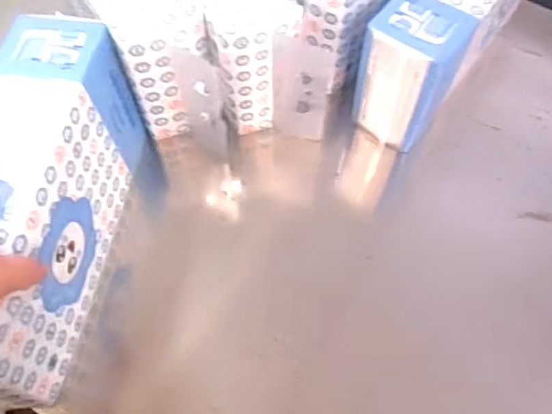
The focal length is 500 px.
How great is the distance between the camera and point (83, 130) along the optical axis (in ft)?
1.501

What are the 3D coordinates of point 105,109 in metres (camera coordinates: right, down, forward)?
(-0.168, -0.098, 0.505)

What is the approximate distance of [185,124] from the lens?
59.5cm

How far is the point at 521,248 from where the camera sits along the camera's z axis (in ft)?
1.822

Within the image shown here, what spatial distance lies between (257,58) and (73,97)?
17.9 centimetres

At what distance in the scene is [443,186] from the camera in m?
0.636

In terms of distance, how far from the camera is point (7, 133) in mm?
421

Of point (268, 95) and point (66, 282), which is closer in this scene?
point (66, 282)

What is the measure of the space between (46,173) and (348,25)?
0.345m

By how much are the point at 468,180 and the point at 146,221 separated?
432mm

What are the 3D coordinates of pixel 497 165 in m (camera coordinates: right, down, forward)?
(0.265, -0.051, 0.583)

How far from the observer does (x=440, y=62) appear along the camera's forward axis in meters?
0.474

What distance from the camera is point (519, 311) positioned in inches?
21.55

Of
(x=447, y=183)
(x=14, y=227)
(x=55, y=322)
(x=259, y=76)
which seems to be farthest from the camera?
(x=447, y=183)

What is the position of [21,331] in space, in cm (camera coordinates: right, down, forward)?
(-19.4, 9.5, 40.0)

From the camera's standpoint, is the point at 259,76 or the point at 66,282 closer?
the point at 66,282

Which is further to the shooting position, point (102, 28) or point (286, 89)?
point (286, 89)

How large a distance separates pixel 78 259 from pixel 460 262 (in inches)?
17.18

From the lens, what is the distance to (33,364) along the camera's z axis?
1.386ft

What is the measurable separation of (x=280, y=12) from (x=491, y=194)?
12.79 inches

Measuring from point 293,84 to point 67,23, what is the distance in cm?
23.8

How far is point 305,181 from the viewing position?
0.720m

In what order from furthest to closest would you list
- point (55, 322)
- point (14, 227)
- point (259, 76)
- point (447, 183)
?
point (447, 183) → point (259, 76) → point (55, 322) → point (14, 227)
